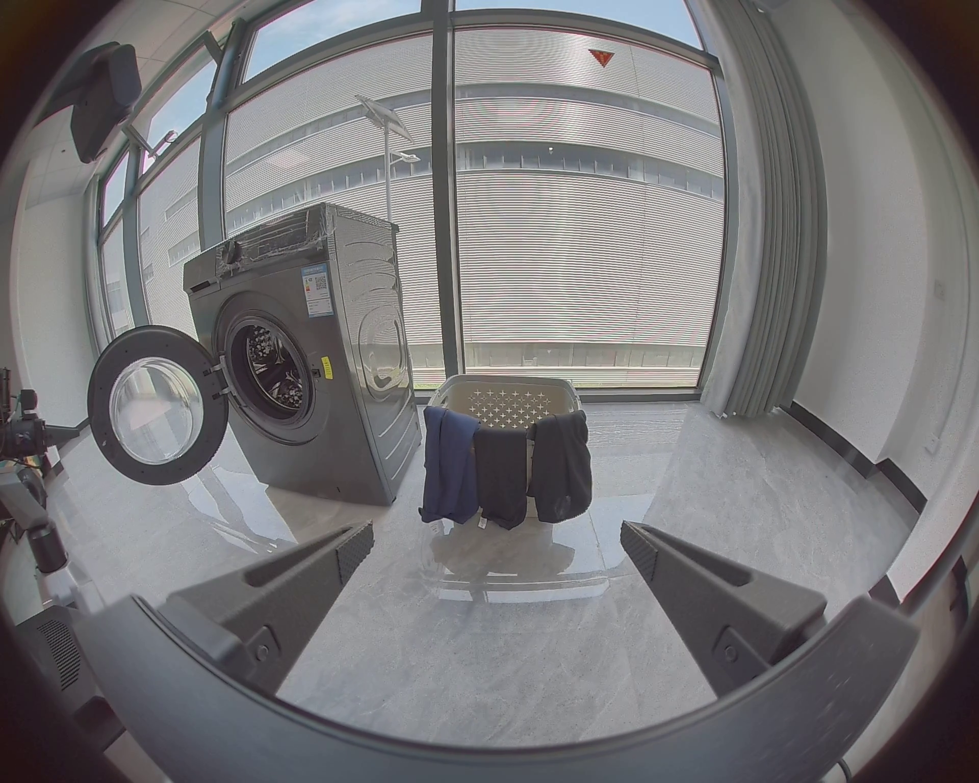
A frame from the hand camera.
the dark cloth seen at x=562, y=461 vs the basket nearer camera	The dark cloth.
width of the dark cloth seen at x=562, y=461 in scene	5.4 inches.
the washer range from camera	22.2 inches.
